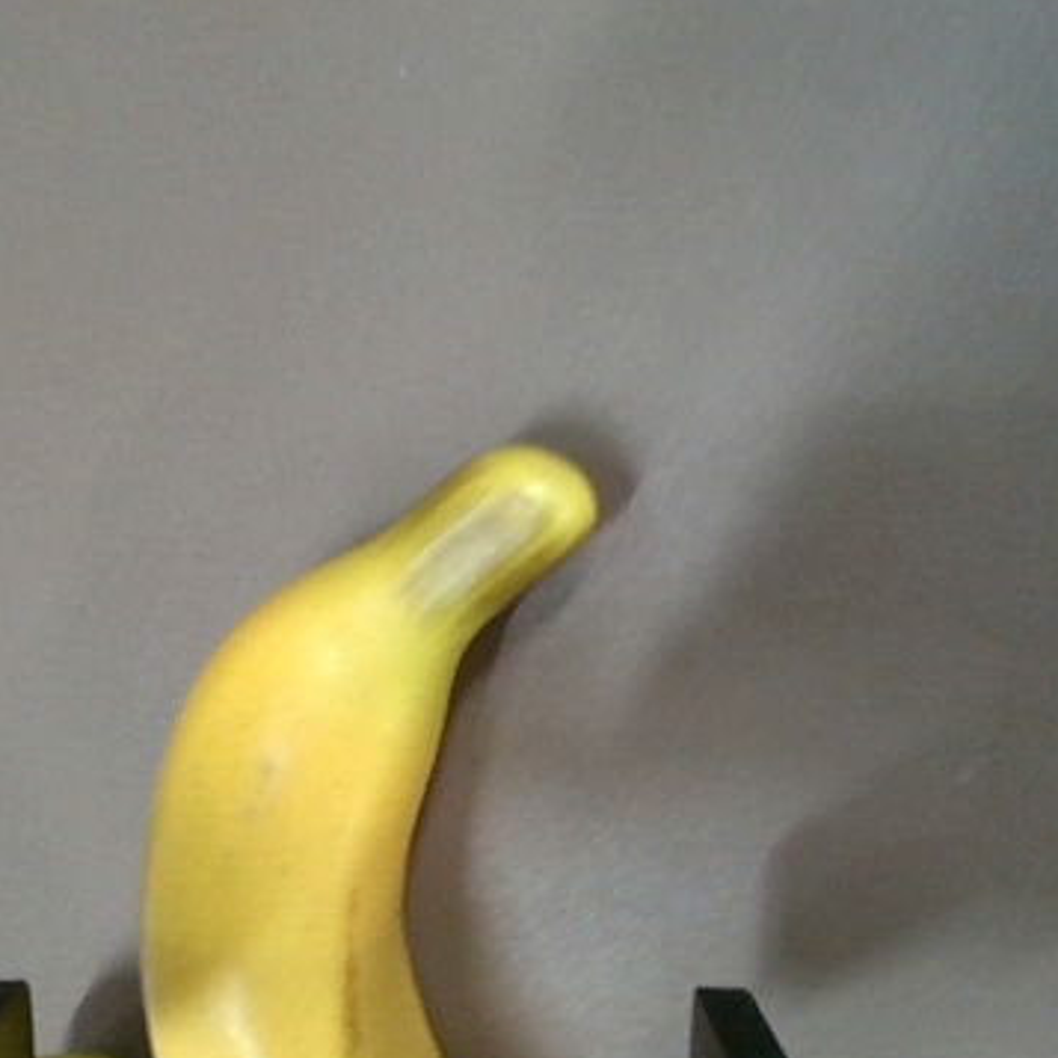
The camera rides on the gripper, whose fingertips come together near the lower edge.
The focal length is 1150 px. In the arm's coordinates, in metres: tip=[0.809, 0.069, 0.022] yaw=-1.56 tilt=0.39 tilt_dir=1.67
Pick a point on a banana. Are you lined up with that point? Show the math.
Banana: pixel (321, 872)
Where the gripper would land: (361, 1051)
Offset right in the image ≈ -0.001 m
Offset up in the image ≈ 0.029 m
Image right, in the arm's axes = (cos(yaw), sin(yaw)) = (cos(-1.56), sin(-1.56)) = (0.011, -1.000)
Image up, in the arm's axes = (-sin(yaw), cos(yaw)) = (1.000, 0.011)
Move = offset right · image right + offset up · image up = -0.001 · (0.011, -1.000) + 0.029 · (1.000, 0.011) = (0.029, 0.001) m
Target = tip + move = (0.809, 0.069) + (0.029, 0.001) = (0.838, 0.070) m
Distance to move = √(0.029² + 0.001²) = 0.029 m
Lined up (within 0.02 m)? 0.029 ≥ 0.02, so no
